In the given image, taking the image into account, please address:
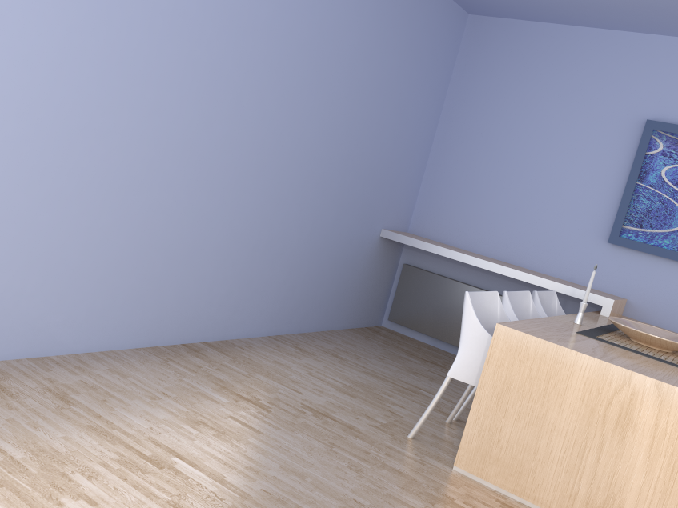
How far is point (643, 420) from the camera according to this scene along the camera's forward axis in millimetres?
2885

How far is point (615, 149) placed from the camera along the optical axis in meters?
5.22

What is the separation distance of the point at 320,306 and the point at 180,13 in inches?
97.5

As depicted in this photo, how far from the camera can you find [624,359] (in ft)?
10.4

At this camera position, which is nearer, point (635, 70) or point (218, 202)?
point (218, 202)

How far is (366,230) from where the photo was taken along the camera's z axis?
5.48 meters

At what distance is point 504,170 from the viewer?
5653 mm

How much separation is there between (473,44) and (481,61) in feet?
0.54

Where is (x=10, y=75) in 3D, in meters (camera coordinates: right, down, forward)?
(-1.31, -0.71, 2.80)

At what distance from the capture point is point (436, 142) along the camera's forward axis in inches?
235

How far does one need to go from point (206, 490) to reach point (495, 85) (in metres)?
4.27

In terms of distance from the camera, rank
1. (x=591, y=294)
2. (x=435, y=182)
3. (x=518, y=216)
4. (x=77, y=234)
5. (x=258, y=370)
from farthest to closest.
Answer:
1. (x=435, y=182)
2. (x=518, y=216)
3. (x=591, y=294)
4. (x=258, y=370)
5. (x=77, y=234)

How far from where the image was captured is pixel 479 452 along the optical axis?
324 centimetres

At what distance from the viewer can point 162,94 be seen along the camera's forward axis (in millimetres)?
3460

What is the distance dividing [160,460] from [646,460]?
1.92m

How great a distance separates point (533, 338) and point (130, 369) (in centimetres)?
192

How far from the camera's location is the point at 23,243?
306 cm

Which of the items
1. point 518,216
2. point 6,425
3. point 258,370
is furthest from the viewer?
point 518,216

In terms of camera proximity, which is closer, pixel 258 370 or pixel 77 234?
pixel 77 234

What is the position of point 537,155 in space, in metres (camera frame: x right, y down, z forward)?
(1.53, -0.76, 5.52)

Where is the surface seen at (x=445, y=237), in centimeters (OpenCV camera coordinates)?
(88, -14, 589)

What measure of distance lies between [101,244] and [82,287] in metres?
0.23

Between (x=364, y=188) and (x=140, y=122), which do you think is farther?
(x=364, y=188)
